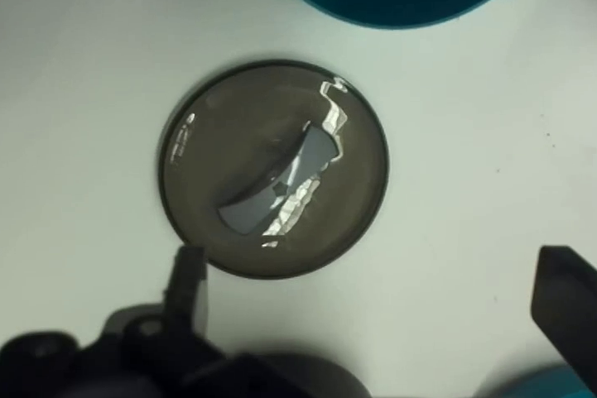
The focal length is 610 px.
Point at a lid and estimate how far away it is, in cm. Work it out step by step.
Location: (275, 146)
Endpoints: (160, 169), (387, 169)
Size in pixels = 387 - 160 = 227 px
Real size ≈ 11.3 cm
Depth = focal length * real size / size in pixels = 610 * 11.3 / 227 = 30.4 cm
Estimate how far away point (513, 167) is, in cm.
31.5
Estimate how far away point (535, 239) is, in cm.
33.3
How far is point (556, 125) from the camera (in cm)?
30.8
